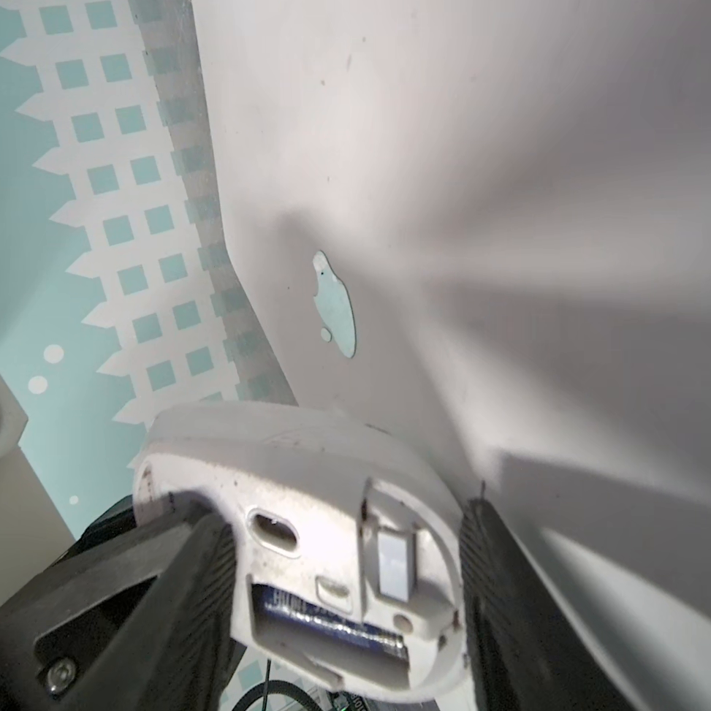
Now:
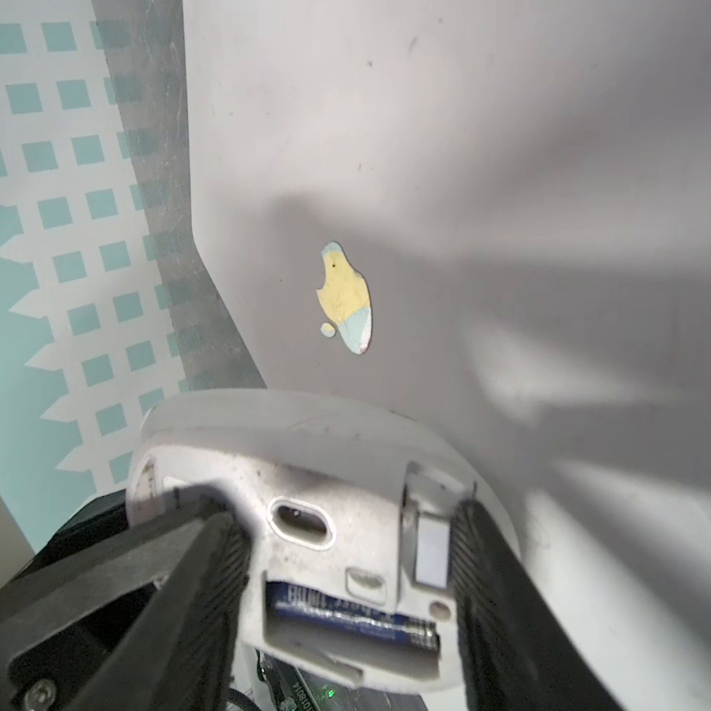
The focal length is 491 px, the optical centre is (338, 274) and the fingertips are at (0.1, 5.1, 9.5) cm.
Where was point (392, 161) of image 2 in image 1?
[351, 175]
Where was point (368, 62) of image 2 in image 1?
[322, 81]
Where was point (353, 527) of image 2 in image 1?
[318, 538]
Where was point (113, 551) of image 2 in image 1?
[117, 548]
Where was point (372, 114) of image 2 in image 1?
[330, 129]
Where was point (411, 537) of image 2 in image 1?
[372, 550]
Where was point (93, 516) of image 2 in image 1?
[118, 513]
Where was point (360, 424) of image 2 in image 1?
[328, 439]
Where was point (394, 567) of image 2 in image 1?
[357, 578]
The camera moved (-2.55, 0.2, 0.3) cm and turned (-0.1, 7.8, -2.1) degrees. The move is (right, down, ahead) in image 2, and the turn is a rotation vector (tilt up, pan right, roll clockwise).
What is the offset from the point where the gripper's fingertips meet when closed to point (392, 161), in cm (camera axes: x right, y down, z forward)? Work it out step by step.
Match in image 1: (351, 175)
Lens distortion: small
With the camera's turn undone = (351, 175) rotated by (0.1, -7.8, 2.1) degrees = (288, 173)
Disparity in x = 288 − 392 = -104 px
Pixels from centre = 288 − 338 = -50 px
Depth = (focal length × move right − pixels from centre × move ahead) / disparity = (491 × (-2.55) − (-50) × 0.3) / (-104) = (-1252.05 − (-15)) / (-104) = -1237.05 / (-104) = 11.9 cm
Right of the camera ≈ 1.3 cm
Down from the camera ≈ -2.5 cm
From the fingertips = (right, down, depth) − fingertips = (1.3, -2.5, 11.9) − (0.1, 5.1, 9.5) = (1.2, -7.6, 2.4) cm
Would the fingertips close on that exact spot? no
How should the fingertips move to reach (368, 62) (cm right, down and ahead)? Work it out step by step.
Match in image 1: (322, 81)
Lens distortion: small
With the camera's turn undone = (322, 81) rotated by (0.1, -7.8, 2.1) degrees = (262, 76)
Disparity in x = 262 − 368 = -106 px
Pixels from centre = 262 − 338 = -76 px
Depth = (focal length × move right − pixels from centre × move ahead) / disparity = (491 × (-2.55) − (-76) × 0.3) / (-106) = (-1252.05 − (-22.8)) / (-106) = -1229.25 / (-106) = 11.6 cm
Right of the camera ≈ 0.7 cm
Down from the camera ≈ -4.7 cm
From the fingertips = (right, down, depth) − fingertips = (0.7, -4.7, 11.6) − (0.1, 5.1, 9.5) = (0.6, -9.8, 2.1) cm
Would the fingertips close on that exact spot? no
